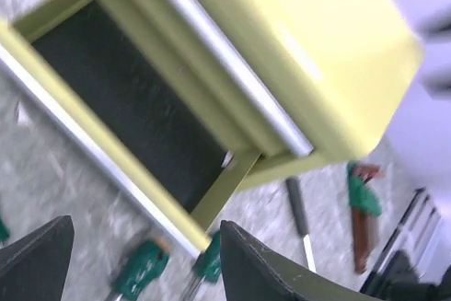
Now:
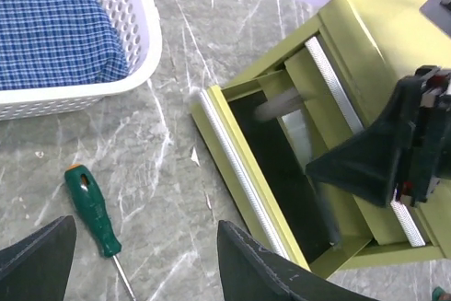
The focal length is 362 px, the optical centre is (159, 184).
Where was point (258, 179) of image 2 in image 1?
[96, 132]
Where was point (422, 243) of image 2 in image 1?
[310, 149]
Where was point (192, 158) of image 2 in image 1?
[20, 120]
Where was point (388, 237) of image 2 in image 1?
[276, 146]
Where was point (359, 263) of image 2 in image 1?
[253, 182]
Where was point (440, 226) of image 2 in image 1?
[321, 130]
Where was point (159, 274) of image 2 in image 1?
hidden
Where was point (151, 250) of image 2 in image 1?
out of view
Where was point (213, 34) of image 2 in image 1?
out of view
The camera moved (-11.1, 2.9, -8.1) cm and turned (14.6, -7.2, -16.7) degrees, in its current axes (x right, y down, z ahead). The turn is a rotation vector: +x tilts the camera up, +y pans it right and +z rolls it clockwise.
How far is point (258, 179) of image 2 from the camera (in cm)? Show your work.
Match in image 1: (96, 132)
Lens distortion: small
Corrected for the turn = (96, 132) rotated by (-14.6, 7.2, 16.7) degrees = (146, 215)
Shift in x = 146 - 258 = -112 px
Pixels from centre = 146 - 159 = -13 px
Depth = (focal length * move right - pixels from centre * move ahead) / shift = (362 * (-11.1) - (-13) * (-8.1)) / (-112) = (-4018.2 - 105.3) / (-112) = -4123.5 / (-112) = 36.8 cm
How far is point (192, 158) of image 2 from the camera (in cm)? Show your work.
Match in image 1: (20, 120)
Lens distortion: small
Corrected for the turn = (20, 120) rotated by (-14.6, 7.2, 16.7) degrees = (82, 184)
Shift in x = 82 - 192 = -110 px
Pixels from centre = 82 - 159 = -77 px
Depth = (focal length * move right - pixels from centre * move ahead) / shift = (362 * (-11.1) - (-77) * (-8.1)) / (-110) = (-4018.2 - 623.7) / (-110) = -4641.9 / (-110) = 42.2 cm
